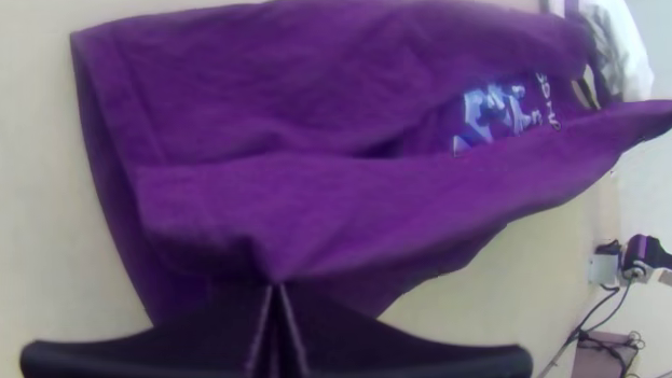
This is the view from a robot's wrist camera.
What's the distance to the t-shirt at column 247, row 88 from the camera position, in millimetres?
About 200 mm
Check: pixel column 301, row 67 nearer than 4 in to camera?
No
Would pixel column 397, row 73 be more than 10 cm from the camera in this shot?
Yes
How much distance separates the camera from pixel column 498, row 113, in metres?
About 0.333 m
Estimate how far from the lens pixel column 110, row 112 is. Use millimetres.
About 166 mm
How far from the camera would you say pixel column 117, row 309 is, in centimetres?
About 17.4 cm
